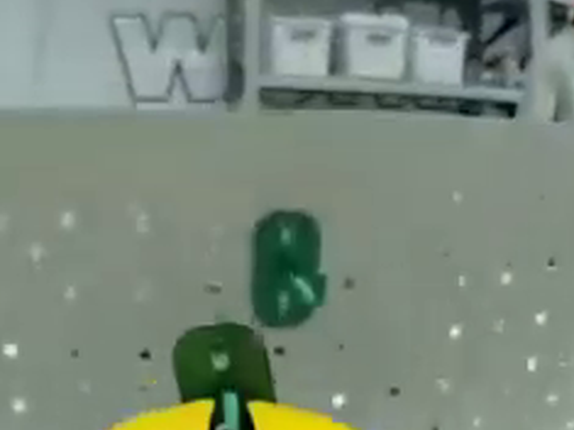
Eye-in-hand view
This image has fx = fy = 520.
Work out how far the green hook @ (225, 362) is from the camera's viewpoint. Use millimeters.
Looks like 119 mm.
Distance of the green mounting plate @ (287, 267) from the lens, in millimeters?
185 mm or so.
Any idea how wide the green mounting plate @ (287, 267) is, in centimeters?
Roughly 2.6 cm.
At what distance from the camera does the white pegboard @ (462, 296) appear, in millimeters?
I'd estimate 196 mm.
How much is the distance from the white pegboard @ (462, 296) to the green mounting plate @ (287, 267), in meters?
They're about 0.080 m apart.
